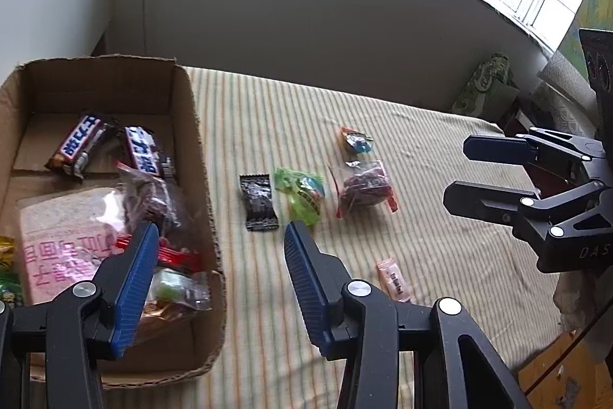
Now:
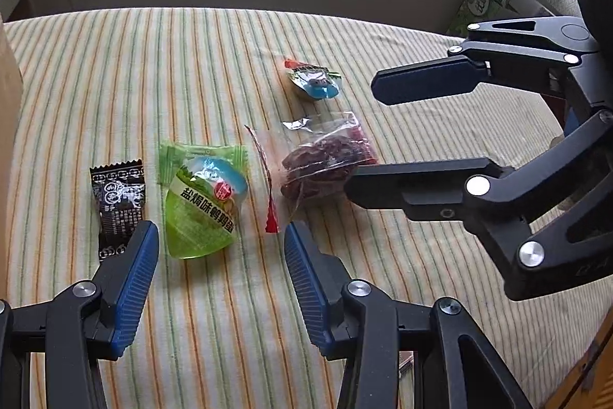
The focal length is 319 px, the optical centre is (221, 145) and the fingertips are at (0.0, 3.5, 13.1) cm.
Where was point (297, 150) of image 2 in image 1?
[353, 177]
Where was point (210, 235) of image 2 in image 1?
[310, 215]
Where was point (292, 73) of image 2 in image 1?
[346, 136]
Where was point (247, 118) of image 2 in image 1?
[320, 159]
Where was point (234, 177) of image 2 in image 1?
[319, 188]
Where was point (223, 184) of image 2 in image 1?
[316, 190]
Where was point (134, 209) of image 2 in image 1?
[268, 200]
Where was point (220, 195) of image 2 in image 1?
[315, 196]
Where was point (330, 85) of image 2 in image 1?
[367, 145]
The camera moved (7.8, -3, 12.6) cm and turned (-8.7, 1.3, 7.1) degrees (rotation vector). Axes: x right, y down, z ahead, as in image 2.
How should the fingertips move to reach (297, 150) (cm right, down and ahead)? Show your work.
In image 1: (353, 177)
Lens distortion: too large to triangulate
Estimated depth ≈ 15.5 cm
Right of the camera = (x - centre x) * depth / focal length = (297 - 221) * 15.5 / 319 = 3.7 cm
Down from the camera = (y - centre y) * depth / focal length = (150 - 145) * 15.5 / 319 = 0.2 cm
Offset = (right, down, depth) - fingertips = (3.7, 0.2, 15.5) - (0.0, 3.5, 13.1) = (3.7, -3.3, 2.4) cm
If I closed now, would that point be between the fingertips? no
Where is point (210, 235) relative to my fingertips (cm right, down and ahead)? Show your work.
In image 1: (310, 215)
Lens distortion: too large to triangulate
Estimated depth ≈ 13.7 cm
Right of the camera = (x - centre x) * depth / focal length = (210 - 221) * 13.7 / 319 = -0.5 cm
Down from the camera = (y - centre y) * depth / focal length = (235 - 145) * 13.7 / 319 = 3.9 cm
Offset = (right, down, depth) - fingertips = (-0.5, 3.9, 13.7) - (0.0, 3.5, 13.1) = (-0.5, 0.4, 0.6) cm
If I closed now, would that point be between the fingertips? yes
